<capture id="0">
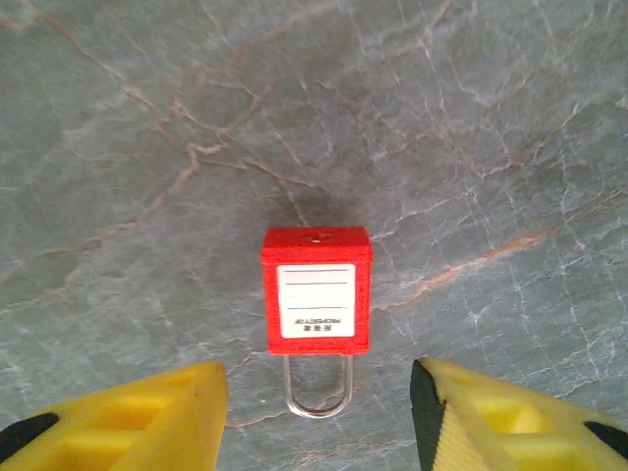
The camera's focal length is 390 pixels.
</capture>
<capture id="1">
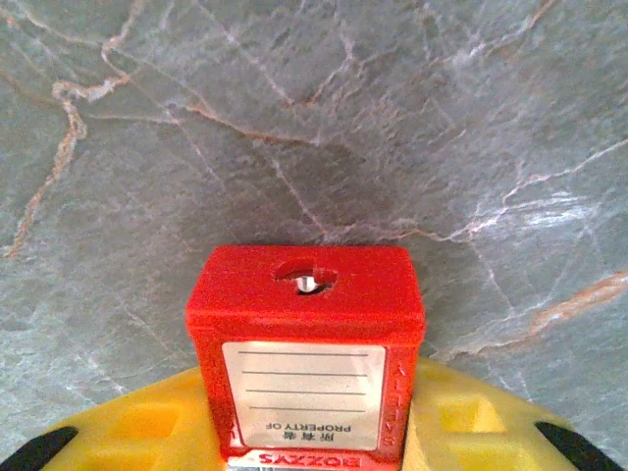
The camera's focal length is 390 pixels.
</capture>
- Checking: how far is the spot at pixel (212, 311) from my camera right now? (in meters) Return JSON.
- {"answer_m": 0.062}
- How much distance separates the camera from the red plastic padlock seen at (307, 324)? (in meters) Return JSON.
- {"answer_m": 0.061}
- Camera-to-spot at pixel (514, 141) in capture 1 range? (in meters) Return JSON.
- {"answer_m": 0.066}
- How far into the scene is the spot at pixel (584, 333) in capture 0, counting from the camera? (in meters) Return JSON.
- {"answer_m": 0.166}
